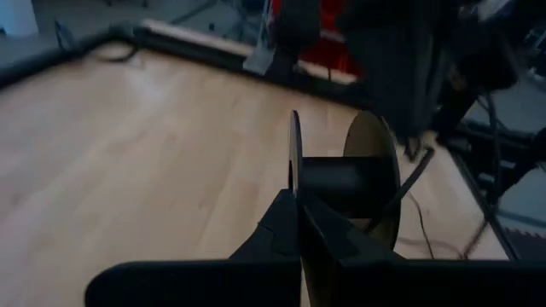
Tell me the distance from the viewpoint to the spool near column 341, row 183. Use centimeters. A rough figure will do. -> 13 centimeters
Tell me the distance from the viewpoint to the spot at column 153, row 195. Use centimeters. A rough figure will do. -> 31 centimeters
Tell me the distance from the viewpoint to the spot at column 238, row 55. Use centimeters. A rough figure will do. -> 63 centimeters
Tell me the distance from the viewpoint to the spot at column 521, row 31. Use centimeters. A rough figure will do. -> 46 centimeters
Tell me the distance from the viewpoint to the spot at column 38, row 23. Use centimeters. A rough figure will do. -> 221 centimeters
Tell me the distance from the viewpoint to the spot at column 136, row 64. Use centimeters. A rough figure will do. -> 53 centimeters
